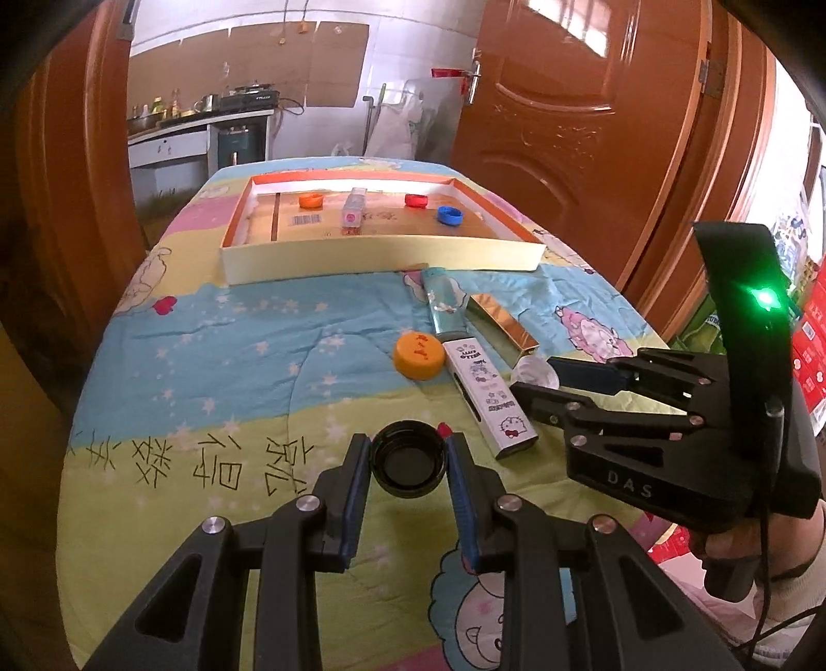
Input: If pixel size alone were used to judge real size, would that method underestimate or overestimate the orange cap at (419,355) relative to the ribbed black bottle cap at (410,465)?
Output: Underestimate.
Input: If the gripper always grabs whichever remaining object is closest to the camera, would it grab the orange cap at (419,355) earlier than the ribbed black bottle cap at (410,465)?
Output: No.
